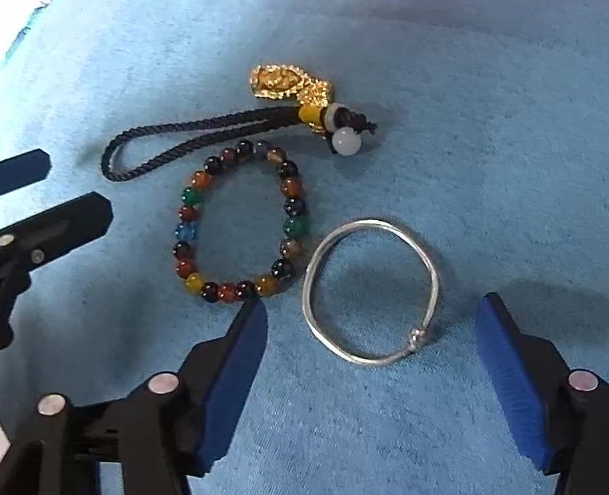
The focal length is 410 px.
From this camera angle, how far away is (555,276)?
0.359 ft

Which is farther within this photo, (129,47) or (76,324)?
(129,47)

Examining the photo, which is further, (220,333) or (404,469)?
(220,333)

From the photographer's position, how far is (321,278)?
0.140m

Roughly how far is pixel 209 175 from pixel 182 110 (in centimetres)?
4.8

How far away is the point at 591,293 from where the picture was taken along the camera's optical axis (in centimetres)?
10.3

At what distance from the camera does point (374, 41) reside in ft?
0.524

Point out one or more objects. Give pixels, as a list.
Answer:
- black braided cord (183,135)
- silver bangle (377,223)

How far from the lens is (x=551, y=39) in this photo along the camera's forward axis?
128 mm

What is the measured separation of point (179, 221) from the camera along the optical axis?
171 millimetres

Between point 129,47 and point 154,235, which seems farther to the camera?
point 129,47

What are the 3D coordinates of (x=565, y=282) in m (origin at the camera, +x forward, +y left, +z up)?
(0.107, -0.079, -0.013)

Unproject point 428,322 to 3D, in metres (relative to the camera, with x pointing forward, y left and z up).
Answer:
(0.118, -0.037, -0.023)

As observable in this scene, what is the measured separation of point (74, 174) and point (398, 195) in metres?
0.191

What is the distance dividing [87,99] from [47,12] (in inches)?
10.96

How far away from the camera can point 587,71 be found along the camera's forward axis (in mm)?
119

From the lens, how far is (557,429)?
60 millimetres

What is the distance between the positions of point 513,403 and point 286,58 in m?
0.166
